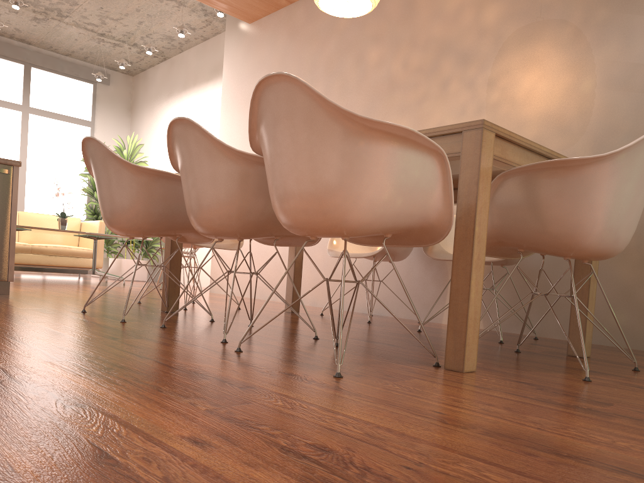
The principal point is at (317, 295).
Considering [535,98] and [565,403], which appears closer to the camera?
[565,403]

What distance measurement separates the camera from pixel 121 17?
23.4ft

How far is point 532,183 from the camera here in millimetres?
1922

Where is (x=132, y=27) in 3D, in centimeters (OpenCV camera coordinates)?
(-248, -358, 743)

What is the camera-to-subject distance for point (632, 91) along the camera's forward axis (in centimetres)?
303

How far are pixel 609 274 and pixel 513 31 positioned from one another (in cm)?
168

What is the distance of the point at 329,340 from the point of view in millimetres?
2422

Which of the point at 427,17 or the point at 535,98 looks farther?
the point at 427,17

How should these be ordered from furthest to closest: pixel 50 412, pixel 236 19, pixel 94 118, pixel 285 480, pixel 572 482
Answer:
pixel 94 118 > pixel 236 19 > pixel 50 412 > pixel 572 482 > pixel 285 480

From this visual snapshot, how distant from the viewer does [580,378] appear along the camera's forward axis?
6.03 feet

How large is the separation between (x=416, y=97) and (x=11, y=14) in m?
6.12

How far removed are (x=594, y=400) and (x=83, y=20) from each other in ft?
26.1

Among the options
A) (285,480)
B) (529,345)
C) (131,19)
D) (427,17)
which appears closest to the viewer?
(285,480)

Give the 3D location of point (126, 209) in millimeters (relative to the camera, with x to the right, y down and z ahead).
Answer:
(-909, -410, 2640)

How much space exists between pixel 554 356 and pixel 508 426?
1409 mm

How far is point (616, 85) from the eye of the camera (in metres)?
3.09

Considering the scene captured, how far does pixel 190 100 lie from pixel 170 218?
5.88 meters

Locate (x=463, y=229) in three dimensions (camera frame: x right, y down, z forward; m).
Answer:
(0.47, -0.21, 1.80)

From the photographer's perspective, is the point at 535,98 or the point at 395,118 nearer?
the point at 535,98

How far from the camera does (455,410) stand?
1.25 m

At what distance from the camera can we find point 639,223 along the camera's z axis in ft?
9.80

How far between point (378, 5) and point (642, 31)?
82.1 inches

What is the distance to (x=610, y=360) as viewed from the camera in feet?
7.97
